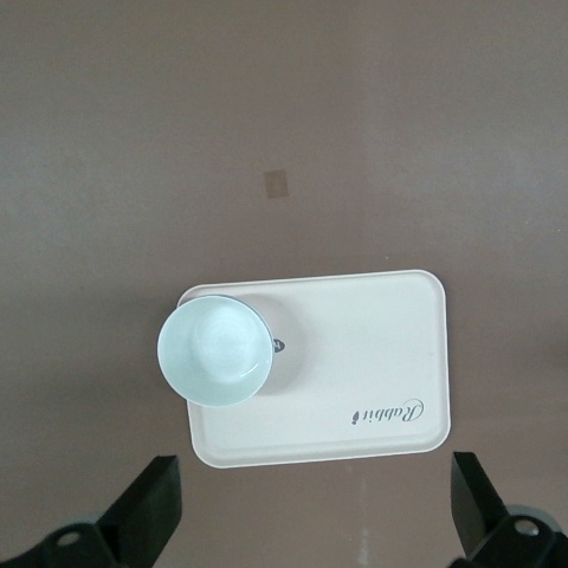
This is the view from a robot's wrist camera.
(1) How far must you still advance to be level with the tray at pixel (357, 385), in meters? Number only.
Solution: 0.376
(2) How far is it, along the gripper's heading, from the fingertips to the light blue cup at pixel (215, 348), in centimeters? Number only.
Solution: 35.2
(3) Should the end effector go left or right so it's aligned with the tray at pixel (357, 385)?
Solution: right
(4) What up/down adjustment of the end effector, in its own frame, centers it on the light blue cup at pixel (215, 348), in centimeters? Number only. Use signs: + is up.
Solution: -3.6
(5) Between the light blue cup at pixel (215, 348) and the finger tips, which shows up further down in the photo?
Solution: the finger tips
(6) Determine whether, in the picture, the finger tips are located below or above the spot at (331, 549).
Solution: above
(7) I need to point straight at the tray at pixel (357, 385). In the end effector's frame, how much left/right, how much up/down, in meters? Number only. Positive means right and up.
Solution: 0.023, -0.085
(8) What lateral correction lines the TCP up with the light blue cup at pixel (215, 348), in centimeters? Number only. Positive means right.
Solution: -13.8
